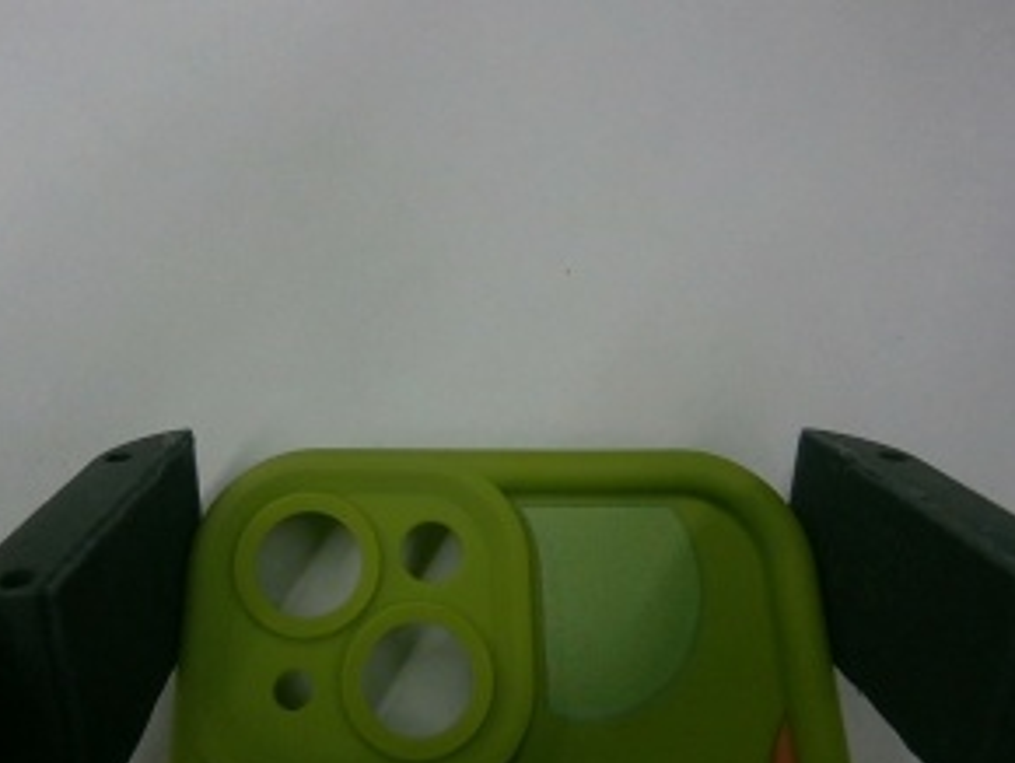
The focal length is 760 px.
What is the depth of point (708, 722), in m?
0.077
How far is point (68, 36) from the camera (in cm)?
13.7
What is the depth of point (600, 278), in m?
0.119
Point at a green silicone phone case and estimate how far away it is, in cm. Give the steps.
Pixel: (505, 642)
Endpoints: (183, 645), (824, 645)
Size in pixels = 824 - 183 = 641 px
Physical size ≈ 6.7 cm
Distance = focal length · physical size / size in pixels = 760 · 6.7 / 641 = 7.9 cm
